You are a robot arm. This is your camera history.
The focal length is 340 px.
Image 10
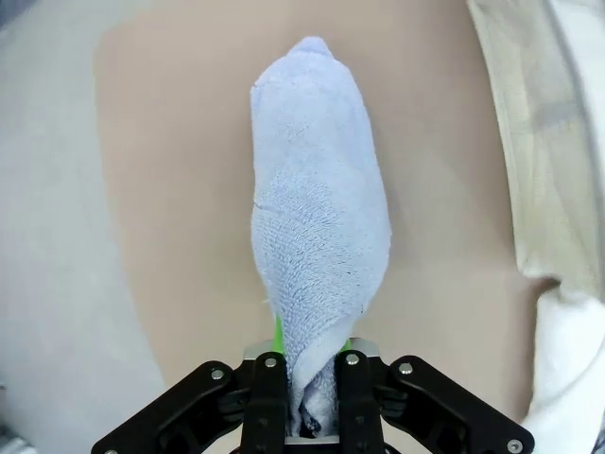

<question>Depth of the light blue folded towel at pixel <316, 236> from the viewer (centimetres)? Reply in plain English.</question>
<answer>Close to 13.9 centimeters.</answer>
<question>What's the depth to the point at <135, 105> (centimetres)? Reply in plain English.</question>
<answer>29.9 centimeters from the camera.</answer>
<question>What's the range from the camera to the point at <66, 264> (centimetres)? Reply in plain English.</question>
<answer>It's about 34.7 centimeters away.</answer>
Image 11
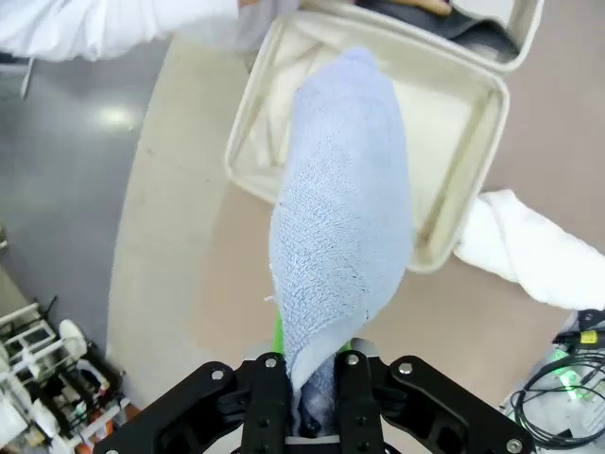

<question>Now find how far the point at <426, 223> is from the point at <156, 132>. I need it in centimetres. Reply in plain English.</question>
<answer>155.5 centimeters or so.</answer>
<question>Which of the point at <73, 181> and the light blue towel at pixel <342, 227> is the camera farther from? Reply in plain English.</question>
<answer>Probably the point at <73, 181>.</answer>
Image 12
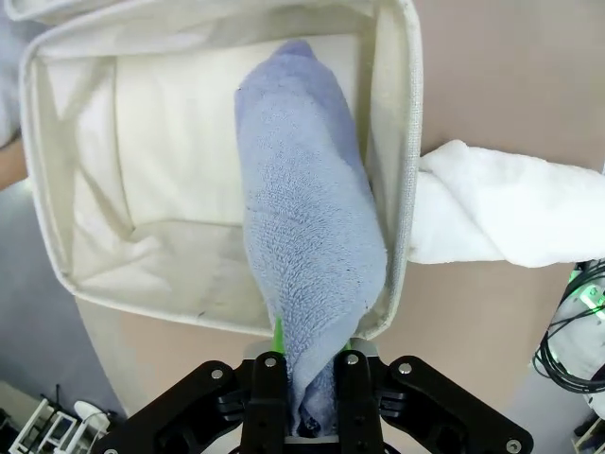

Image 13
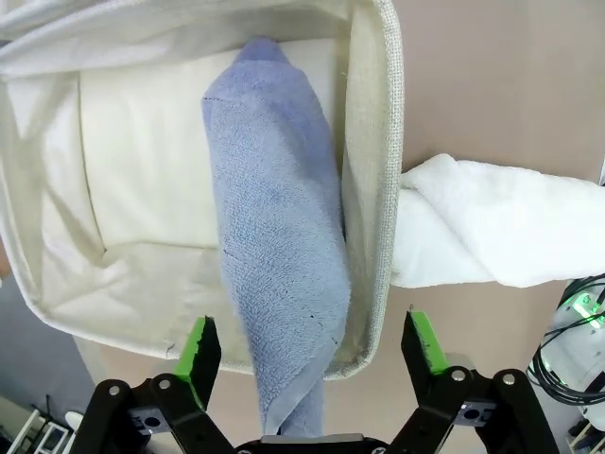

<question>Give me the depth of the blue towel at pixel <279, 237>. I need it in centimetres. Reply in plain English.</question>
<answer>The depth is 16.4 centimeters.</answer>
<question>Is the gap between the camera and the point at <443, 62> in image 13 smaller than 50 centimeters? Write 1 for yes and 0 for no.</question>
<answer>1</answer>
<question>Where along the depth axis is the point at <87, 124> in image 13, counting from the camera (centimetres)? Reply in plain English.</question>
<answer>About 26.7 centimeters from the camera.</answer>
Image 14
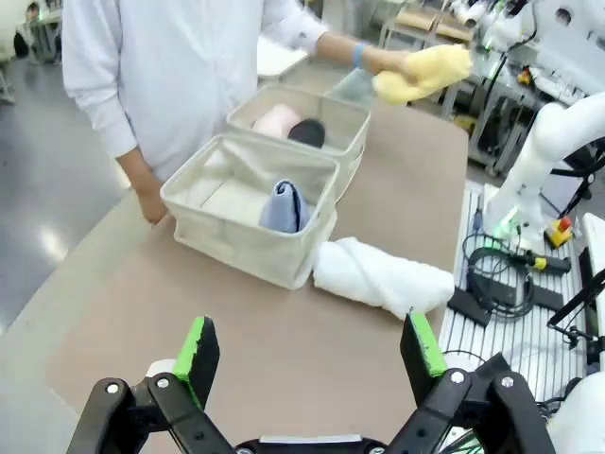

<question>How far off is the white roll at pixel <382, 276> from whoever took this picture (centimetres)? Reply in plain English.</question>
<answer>Close to 54.4 centimeters.</answer>
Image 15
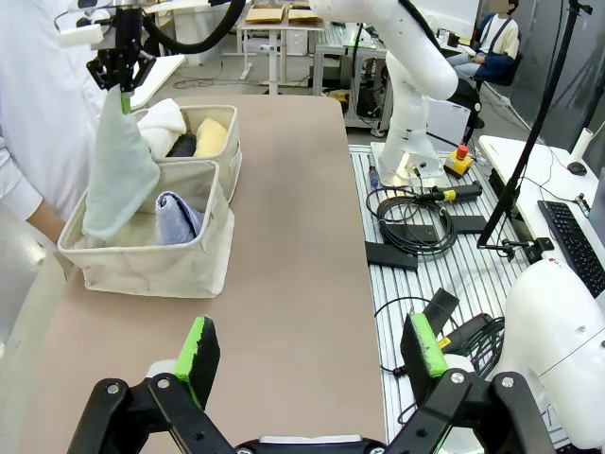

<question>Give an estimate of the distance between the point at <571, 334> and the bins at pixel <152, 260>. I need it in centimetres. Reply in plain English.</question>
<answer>It comes to 57.0 centimeters.</answer>
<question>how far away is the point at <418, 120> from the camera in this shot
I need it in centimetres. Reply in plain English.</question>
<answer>Close to 92.3 centimeters.</answer>
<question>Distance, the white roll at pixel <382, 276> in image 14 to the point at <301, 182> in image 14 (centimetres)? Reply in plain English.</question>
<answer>Straight line: 27.5 centimeters.</answer>
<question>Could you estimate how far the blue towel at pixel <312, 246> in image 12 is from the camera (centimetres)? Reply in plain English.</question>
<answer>The camera is 13.5 centimeters from the blue towel at pixel <312, 246> in image 12.</answer>
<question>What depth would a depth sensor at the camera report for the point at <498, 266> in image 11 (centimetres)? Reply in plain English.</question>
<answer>Approximately 37.7 centimeters.</answer>
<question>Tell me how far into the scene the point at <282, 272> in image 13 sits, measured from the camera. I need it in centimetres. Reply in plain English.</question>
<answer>Close to 15.5 centimeters.</answer>
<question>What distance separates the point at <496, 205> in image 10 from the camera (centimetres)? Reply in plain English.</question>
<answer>The camera is 27.4 centimeters from the point at <496, 205> in image 10.</answer>
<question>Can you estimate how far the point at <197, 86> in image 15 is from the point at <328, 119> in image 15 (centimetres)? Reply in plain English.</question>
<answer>About 296.1 centimeters.</answer>
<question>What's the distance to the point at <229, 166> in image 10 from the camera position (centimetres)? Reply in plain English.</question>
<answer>The camera is 29.9 centimeters from the point at <229, 166> in image 10.</answer>
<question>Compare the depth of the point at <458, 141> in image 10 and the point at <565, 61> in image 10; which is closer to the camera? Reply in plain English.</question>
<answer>The closer one is the point at <565, 61> in image 10.</answer>
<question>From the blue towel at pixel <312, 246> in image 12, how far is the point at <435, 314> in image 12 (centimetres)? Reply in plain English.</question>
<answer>Looks like 29.3 centimeters.</answer>
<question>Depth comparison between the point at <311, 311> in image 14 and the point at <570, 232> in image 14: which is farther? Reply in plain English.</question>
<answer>It's the point at <570, 232> in image 14.</answer>
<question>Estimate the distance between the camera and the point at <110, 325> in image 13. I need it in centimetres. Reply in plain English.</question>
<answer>Depth: 23.2 centimeters.</answer>
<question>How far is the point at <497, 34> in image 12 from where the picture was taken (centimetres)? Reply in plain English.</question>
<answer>I'd estimate 24.2 centimeters.</answer>
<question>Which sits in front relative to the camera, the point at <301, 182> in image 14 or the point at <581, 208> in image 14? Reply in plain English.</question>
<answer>The point at <301, 182> in image 14 is nearer the lens.</answer>
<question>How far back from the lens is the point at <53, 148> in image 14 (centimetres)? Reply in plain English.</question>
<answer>Roughly 223.0 centimeters.</answer>
